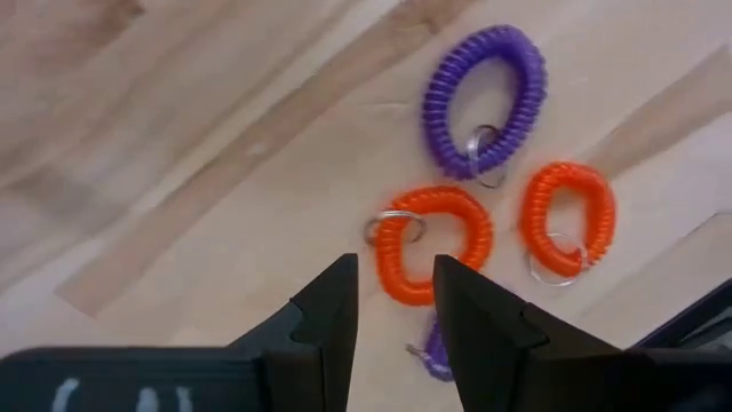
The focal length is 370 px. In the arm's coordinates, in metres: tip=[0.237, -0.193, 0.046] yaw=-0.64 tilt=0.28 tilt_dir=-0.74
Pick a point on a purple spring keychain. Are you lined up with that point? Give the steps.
Purple spring keychain: at (501, 41)
Spot straight below the gripper: (360, 213)
Error right in the image ≈ 0.053 m
Error up in the image ≈ 0.066 m
Image right, in the arm's axes = (cos(yaw), sin(yaw)) = (cos(-0.64), sin(-0.64)) = (0.802, -0.597)
Image up, in the arm's axes = (-sin(yaw), cos(yaw)) = (0.597, 0.802)
Move = error right * image right + error up * image up = 0.053 * (0.802, -0.597) + 0.066 * (0.597, 0.802) = (0.082, 0.021) m
Target = tip + move = (0.237, -0.193) + (0.082, 0.021) = (0.319, -0.172) m
Distance to move = sqrt(0.082^2 + 0.021^2) = 0.085 m
Lined up (within 0.02 m)? 0.085 >= 0.02, so no
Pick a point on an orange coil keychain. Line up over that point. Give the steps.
Orange coil keychain: at (567, 175)
Spot straight below the gripper: (360, 213)
Error right in the image ≈ 0.094 m
Error up in the image ≈ 0.011 m
Image right, in the arm's axes = (cos(yaw), sin(yaw)) = (cos(-0.64), sin(-0.64)) = (0.802, -0.597)
Image up, in the arm's axes = (-sin(yaw), cos(yaw)) = (0.597, 0.802)
Move = error right * image right + error up * image up = 0.094 * (0.802, -0.597) + 0.011 * (0.597, 0.802) = (0.082, -0.047) m
Target = tip + move = (0.237, -0.193) + (0.082, -0.047) = (0.319, -0.240) m
Distance to move = sqrt(0.082^2 + (-0.047)^2) = 0.095 m
Lined up before moving (within 0.02 m)? 0.095 >= 0.02, so no
